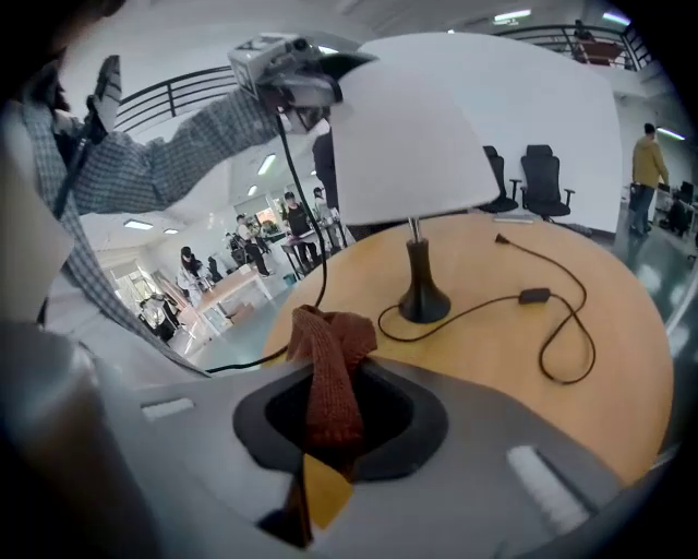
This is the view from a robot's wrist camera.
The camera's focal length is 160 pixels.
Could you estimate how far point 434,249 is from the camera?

Estimated at 46 cm.

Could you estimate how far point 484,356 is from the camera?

Estimated at 17 cm.

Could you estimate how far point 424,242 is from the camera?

Estimated at 24 cm.

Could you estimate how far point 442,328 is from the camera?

Estimated at 24 cm.

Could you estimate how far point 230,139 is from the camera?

Estimated at 16 cm.

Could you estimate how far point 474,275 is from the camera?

Estimated at 30 cm.

